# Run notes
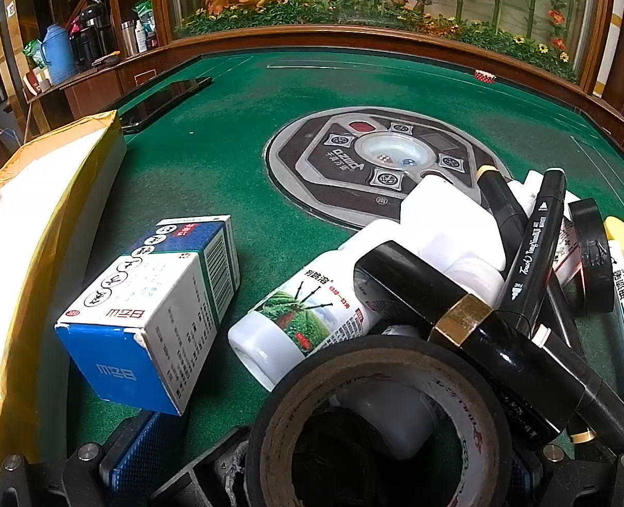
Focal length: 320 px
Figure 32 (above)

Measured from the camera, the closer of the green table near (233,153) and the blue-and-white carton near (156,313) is the blue-and-white carton.
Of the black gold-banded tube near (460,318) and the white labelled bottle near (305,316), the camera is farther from the white labelled bottle.
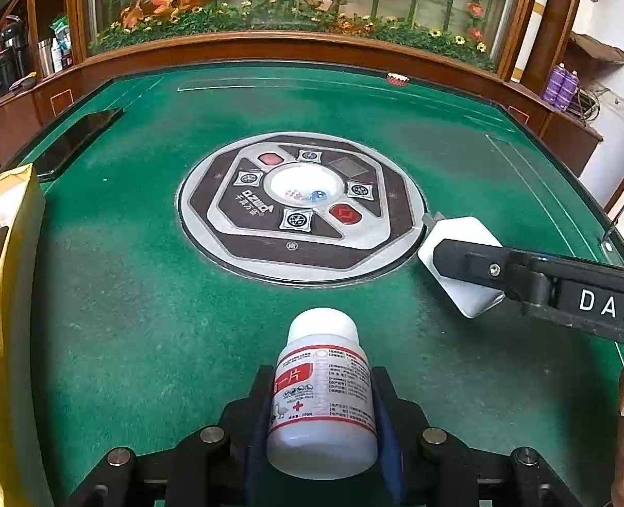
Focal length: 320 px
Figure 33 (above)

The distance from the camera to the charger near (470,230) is 16.2 cm.
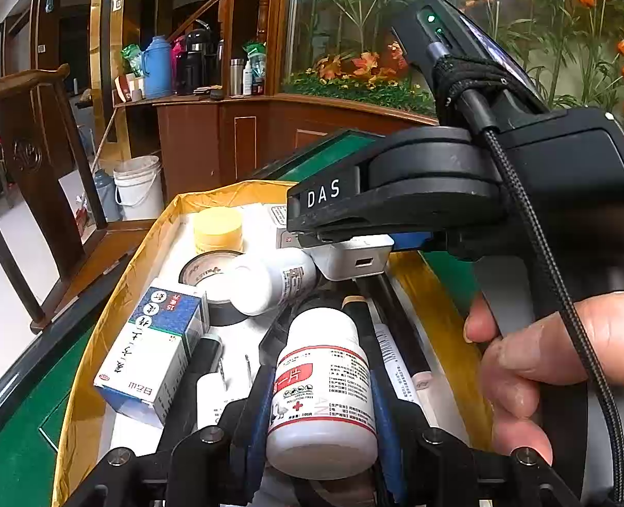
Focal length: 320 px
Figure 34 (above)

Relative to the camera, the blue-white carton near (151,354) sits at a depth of 13.0 cm.
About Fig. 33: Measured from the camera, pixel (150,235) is 19.6 cm away.
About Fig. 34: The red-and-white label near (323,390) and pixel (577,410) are 7.7 cm apart.
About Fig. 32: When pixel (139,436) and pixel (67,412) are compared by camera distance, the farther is pixel (67,412).
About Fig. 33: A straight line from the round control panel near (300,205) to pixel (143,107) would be 31.7 cm long.
